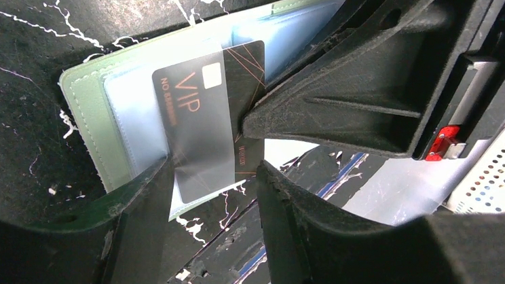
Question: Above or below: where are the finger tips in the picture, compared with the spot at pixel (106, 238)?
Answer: Above.

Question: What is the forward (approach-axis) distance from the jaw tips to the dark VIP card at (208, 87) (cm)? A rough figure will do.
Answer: Roughly 2 centimeters.

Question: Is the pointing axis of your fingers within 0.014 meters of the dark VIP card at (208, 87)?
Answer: No.

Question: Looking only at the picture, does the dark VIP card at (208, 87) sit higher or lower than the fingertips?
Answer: Higher.

